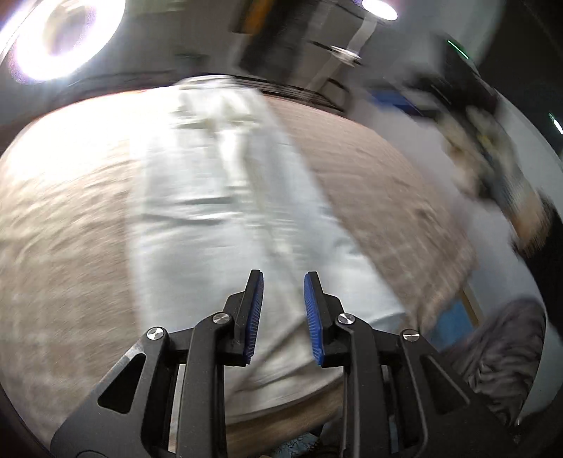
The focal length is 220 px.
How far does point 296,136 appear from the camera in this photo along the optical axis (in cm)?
42.7

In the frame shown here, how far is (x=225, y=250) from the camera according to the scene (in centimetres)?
20.0

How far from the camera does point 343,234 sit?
0.923ft

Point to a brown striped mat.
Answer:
[62,218]

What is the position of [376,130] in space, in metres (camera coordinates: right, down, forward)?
(0.617, -0.619, 1.225)

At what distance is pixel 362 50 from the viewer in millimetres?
1072

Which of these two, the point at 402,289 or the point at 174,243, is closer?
the point at 174,243

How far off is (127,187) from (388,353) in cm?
28.0

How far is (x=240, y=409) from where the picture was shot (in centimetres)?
12.0

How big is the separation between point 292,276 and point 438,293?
27.3 centimetres

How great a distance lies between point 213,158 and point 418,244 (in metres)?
0.373

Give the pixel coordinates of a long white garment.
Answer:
[226, 197]

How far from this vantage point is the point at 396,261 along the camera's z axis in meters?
0.294

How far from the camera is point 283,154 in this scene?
1.109 ft

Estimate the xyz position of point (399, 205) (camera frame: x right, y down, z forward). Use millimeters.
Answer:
(251, -44, 414)

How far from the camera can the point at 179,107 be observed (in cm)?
34.8

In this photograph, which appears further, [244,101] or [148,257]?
[244,101]

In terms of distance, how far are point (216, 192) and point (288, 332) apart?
0.165 metres

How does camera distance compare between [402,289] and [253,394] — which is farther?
[402,289]
